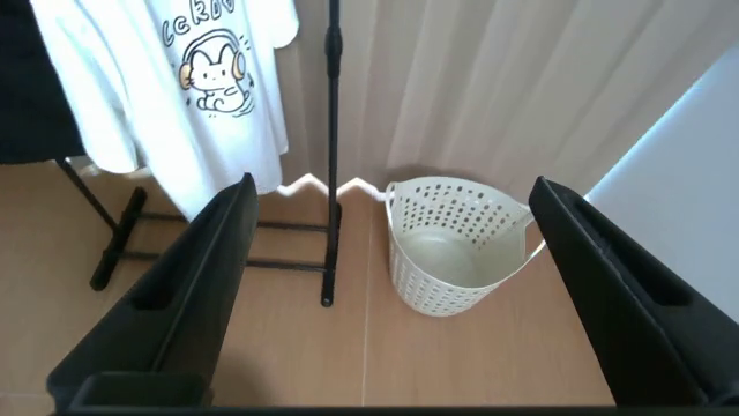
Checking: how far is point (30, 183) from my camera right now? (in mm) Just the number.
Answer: 1435
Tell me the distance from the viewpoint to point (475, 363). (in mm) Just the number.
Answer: 1130
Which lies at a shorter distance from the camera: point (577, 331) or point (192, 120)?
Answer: point (192, 120)
